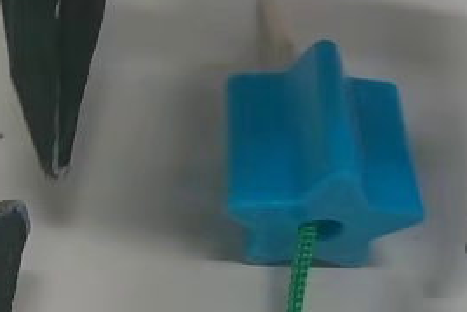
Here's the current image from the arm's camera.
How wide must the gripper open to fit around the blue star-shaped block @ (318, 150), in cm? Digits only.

3.1

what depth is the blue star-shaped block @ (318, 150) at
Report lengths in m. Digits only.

0.105

